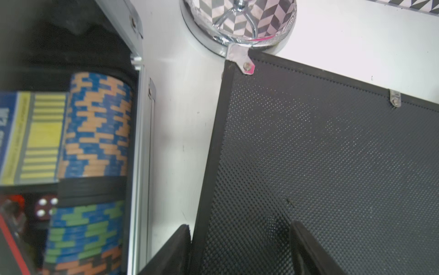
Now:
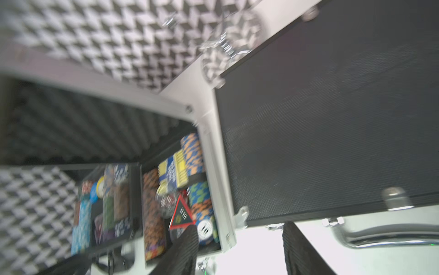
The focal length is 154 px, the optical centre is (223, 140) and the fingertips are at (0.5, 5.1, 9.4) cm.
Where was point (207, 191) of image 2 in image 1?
[120, 227]
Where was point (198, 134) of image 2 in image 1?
[137, 89]
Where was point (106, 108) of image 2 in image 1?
out of view
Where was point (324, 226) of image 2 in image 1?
out of view
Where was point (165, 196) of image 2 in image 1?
out of view
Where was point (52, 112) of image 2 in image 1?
out of view
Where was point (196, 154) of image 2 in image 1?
[117, 131]
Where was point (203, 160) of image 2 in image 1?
[130, 149]
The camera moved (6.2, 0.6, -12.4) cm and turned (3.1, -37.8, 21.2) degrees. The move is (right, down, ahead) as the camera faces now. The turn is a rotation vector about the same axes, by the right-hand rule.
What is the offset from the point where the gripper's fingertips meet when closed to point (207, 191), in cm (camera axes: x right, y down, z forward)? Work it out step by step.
In image 1: (120, 227)
Lens distortion: small
With the camera's turn undone = (120, 227) rotated by (-3.1, 37.8, -21.2) degrees = (266, 238)
Disparity in x = 266 − 207 = 59 px
Pixels from centre = 266 − 223 = 43 px
Depth = (focal length × move right − pixels from centre × move ahead) / disparity = (154 × 6.2 − 43 × (-12.4)) / 59 = (954.8 − (-533.2)) / 59 = 1488 / 59 = 25.2 cm
Right of the camera ≈ -2.7 cm
Down from the camera ≈ 7.8 cm
Offset = (right, down, depth) − fingertips = (-2.7, 7.8, 25.2) − (0.5, 5.1, 9.4) = (-3.2, 2.7, 15.8) cm
Would closing now pinch that exact spot? no
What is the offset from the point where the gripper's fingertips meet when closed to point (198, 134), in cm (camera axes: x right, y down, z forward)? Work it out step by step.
In image 1: (137, 89)
Lens distortion: small
With the camera's turn undone = (137, 89) rotated by (-3.1, 37.8, -21.2) degrees = (236, 116)
Disparity in x = 236 − 198 = 38 px
Pixels from centre = 236 − 223 = 13 px
Depth = (focal length × move right − pixels from centre × move ahead) / disparity = (154 × 6.2 − 13 × (-12.4)) / 38 = (954.8 − (-161.2)) / 38 = 1116 / 38 = 29.4 cm
Right of the camera ≈ -4.9 cm
Down from the camera ≈ -1.0 cm
Offset = (right, down, depth) − fingertips = (-4.9, -1.0, 29.4) − (0.5, 5.1, 9.4) = (-5.4, -6.1, 20.0) cm
Would closing now pinch that exact spot? no
